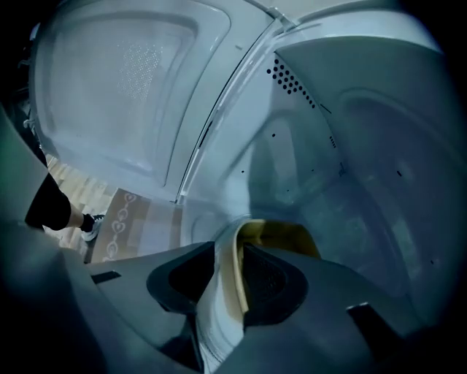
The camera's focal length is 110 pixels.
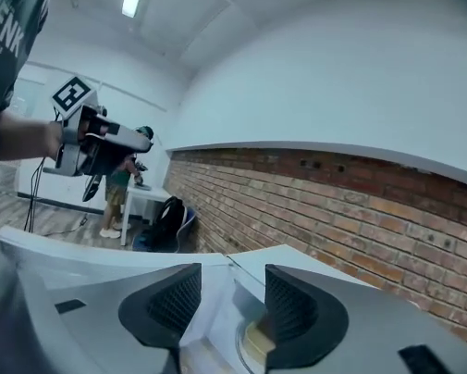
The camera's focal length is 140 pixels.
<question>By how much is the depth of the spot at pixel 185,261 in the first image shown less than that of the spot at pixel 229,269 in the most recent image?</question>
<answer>0.165 m</answer>
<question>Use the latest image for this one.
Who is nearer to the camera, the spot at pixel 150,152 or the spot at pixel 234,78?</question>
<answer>The spot at pixel 234,78</answer>
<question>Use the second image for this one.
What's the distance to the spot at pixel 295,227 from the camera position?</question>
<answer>0.638 m</answer>
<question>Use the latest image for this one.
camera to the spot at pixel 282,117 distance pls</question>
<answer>0.685 m</answer>
